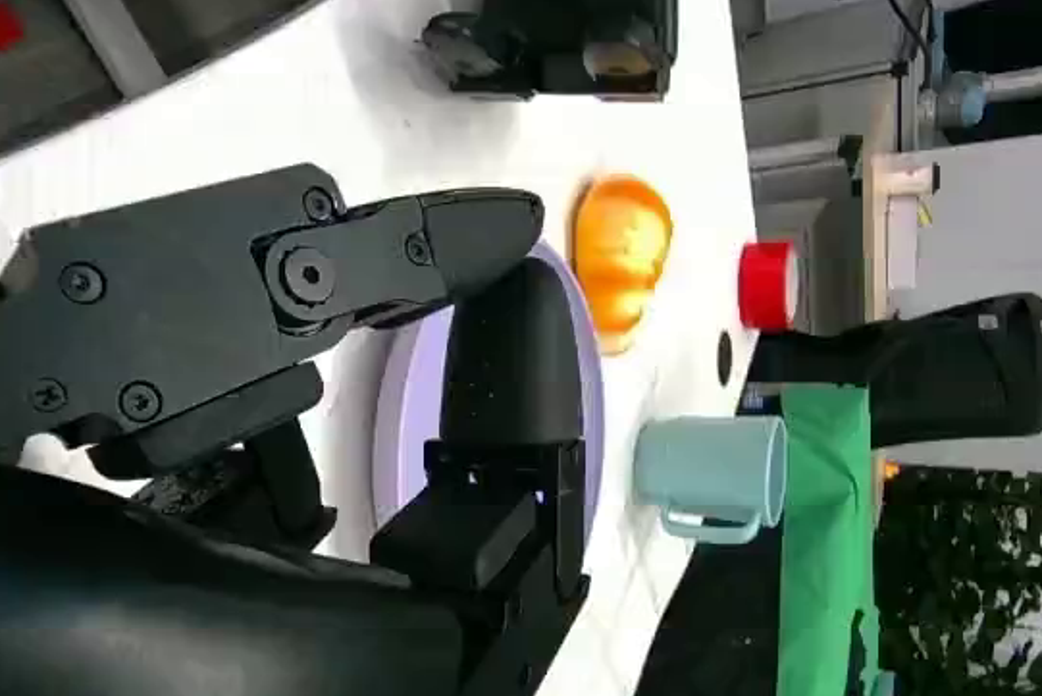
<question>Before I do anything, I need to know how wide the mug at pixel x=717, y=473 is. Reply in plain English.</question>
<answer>My estimate is 11.0 cm.</answer>
